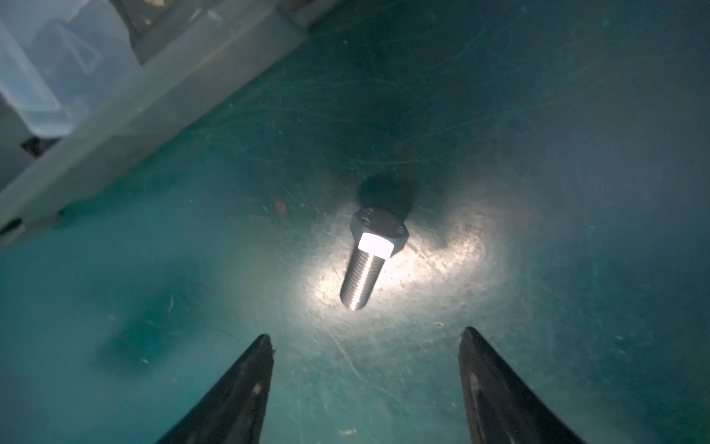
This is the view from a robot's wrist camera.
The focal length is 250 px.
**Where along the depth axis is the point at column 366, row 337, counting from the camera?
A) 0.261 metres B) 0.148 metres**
B

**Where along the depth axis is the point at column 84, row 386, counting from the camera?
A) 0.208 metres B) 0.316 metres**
A

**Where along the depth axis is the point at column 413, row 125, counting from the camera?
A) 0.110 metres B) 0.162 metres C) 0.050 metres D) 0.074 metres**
A

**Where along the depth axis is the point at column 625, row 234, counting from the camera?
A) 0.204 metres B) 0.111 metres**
B

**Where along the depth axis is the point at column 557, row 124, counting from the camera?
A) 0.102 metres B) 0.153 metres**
A

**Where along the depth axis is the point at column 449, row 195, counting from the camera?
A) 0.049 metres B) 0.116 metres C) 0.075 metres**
B

